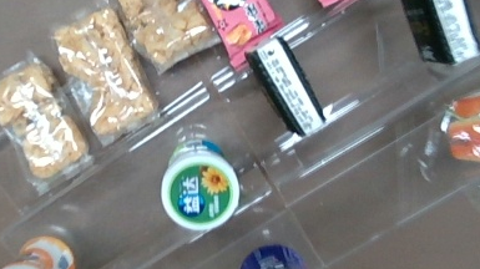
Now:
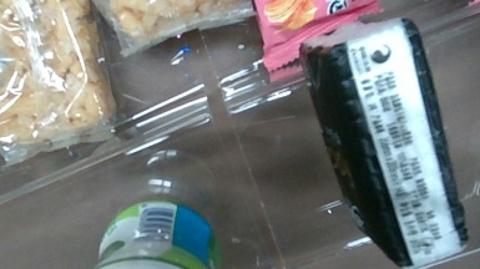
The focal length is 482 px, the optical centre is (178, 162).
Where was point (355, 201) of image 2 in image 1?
[279, 115]
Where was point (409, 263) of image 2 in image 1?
[303, 134]
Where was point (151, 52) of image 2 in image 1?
[171, 70]
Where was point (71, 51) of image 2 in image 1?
[131, 77]
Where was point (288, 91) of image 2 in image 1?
[246, 75]
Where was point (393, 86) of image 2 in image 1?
[278, 63]
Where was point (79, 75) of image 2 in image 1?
[137, 89]
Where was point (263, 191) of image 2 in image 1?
[248, 137]
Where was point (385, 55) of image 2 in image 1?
[272, 51]
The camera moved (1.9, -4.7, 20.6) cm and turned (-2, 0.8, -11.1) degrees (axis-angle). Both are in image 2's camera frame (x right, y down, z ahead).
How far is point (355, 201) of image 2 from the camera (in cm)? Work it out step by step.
In image 1: (279, 115)
Lens distortion: small
Corrected for the turn = (279, 115) rotated by (2, -0.8, 11.1) degrees = (281, 118)
Shift in y = 118 - 201 = -83 px
Pixels from centre = 118 - 162 = -44 px
Depth = (focal length × move down - pixels from centre × move ahead) / shift = (482 × (-4.7) - (-44) × 20.6) / (-83) = (-2265.4 - (-906.4)) / (-83) = -1359 / (-83) = 16.4 cm
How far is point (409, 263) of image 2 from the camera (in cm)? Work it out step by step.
In image 1: (303, 134)
Lens distortion: small
Corrected for the turn = (303, 134) rotated by (2, -0.8, 11.1) degrees = (301, 141)
Shift in y = 141 - 263 = -122 px
Pixels from centre = 141 - 162 = -21 px
Depth = (focal length × move down - pixels from centre × move ahead) / shift = (482 × (-4.7) - (-21) × 20.6) / (-122) = (-2265.4 - (-432.6)) / (-122) = -1832.8 / (-122) = 15.0 cm
